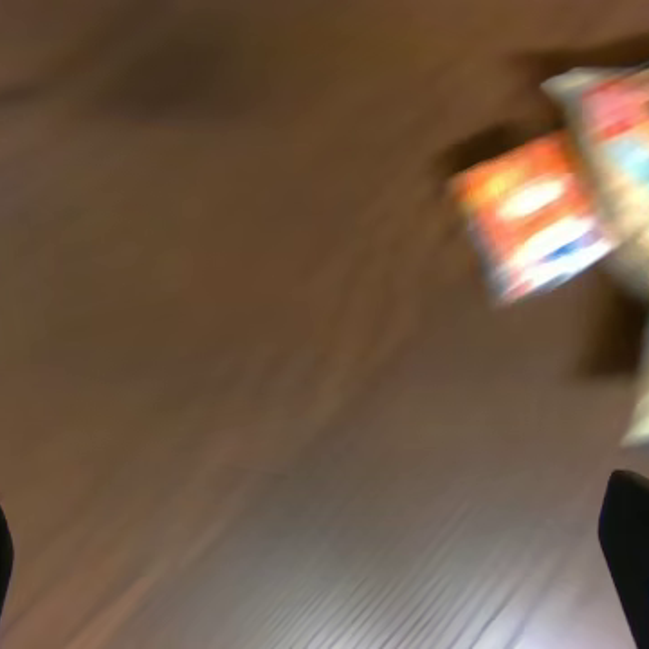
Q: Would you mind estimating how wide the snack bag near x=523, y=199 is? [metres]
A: Roughly 0.064 m
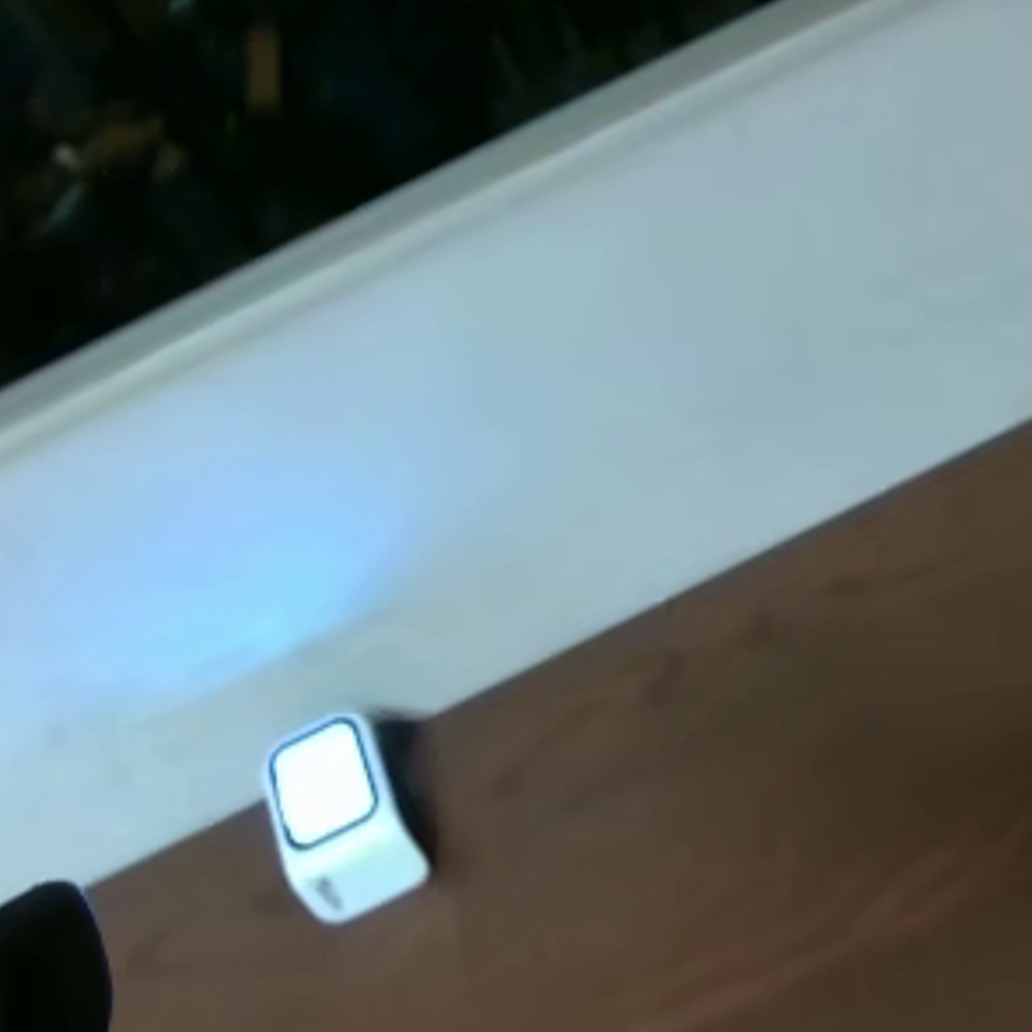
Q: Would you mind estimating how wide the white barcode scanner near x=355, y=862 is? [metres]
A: Roughly 0.092 m
